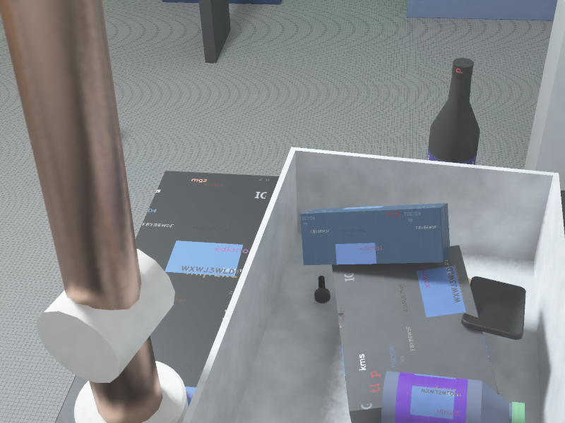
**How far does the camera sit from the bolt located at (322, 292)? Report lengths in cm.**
113.6

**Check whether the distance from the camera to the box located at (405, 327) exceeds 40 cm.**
Yes.

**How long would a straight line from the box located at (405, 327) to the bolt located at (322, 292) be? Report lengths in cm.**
19.7

